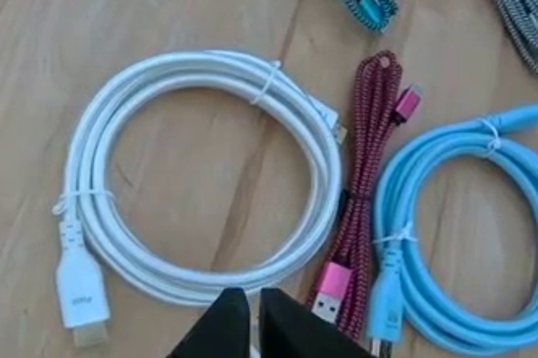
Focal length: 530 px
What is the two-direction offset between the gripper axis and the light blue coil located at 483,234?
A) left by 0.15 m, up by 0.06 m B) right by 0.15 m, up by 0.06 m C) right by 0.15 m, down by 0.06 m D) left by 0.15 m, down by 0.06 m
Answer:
C
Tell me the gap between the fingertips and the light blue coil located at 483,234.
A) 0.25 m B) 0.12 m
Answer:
A
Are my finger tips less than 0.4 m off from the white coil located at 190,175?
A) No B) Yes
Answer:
B
